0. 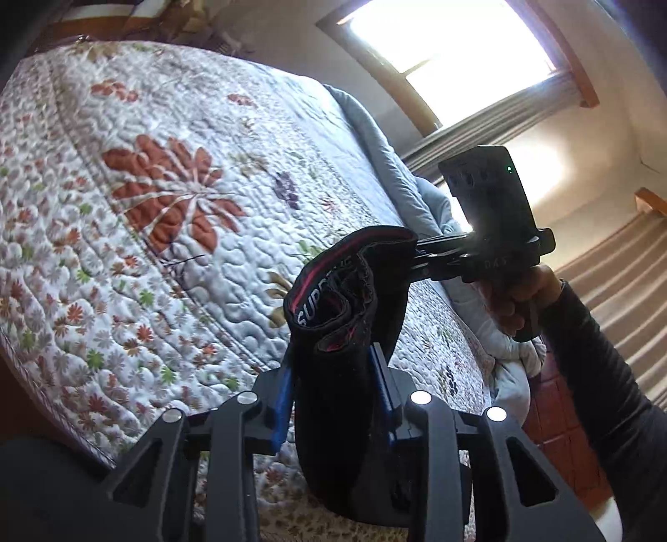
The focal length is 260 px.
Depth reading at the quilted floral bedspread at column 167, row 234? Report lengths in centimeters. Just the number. 19.7
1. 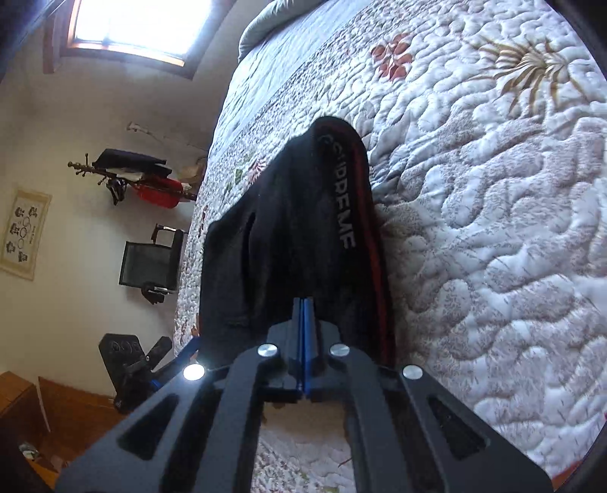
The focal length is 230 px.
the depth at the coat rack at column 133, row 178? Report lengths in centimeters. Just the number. 158.8
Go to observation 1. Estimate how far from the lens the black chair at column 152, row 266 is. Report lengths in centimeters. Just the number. 186.3
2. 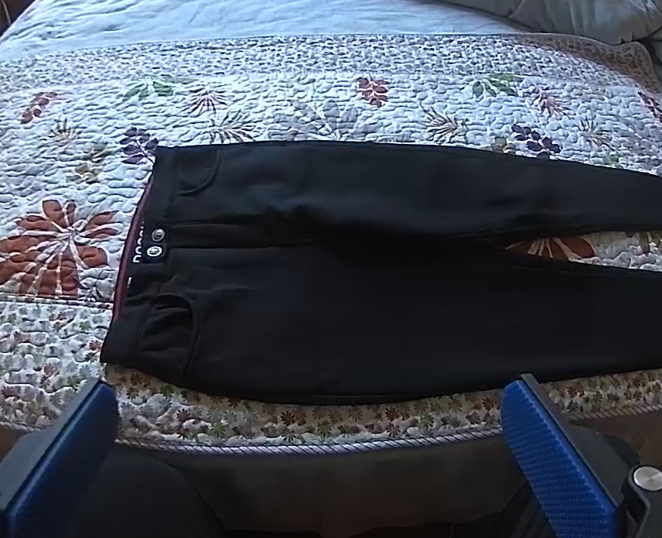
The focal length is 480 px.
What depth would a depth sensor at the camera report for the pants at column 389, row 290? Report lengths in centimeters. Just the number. 51.1
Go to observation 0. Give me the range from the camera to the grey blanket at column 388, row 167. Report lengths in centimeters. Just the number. 111.2
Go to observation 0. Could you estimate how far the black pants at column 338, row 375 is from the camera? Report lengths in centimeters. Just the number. 10.4
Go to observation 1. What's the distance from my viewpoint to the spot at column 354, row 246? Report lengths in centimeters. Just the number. 13.9
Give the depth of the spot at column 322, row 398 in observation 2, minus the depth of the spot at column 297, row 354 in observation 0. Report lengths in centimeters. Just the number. 33.0
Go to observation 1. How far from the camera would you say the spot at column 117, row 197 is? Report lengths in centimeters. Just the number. 170.5
